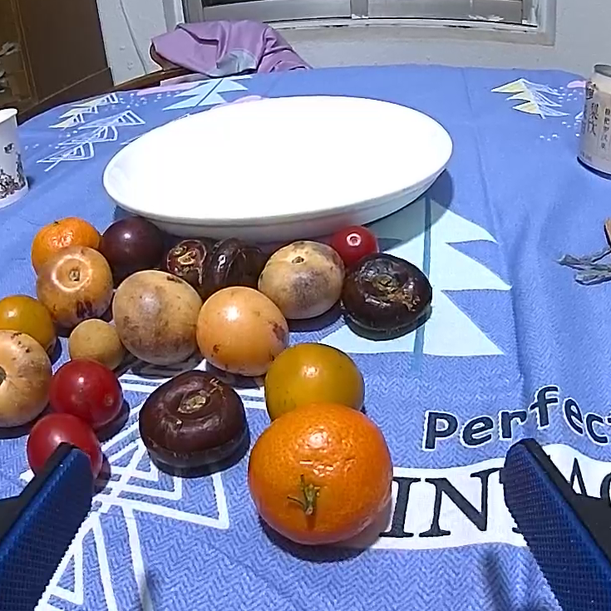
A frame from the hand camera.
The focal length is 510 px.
From the camera's perspective, is 'to the left of the orange seen at <322, 468>' a wrong description of where the tomato seen at <86, 389> is? Answer: no
To slide the orange seen at <322, 468> away from the tomato seen at <86, 389>, which way do I push it, right or left, from the camera's view? Answer: right
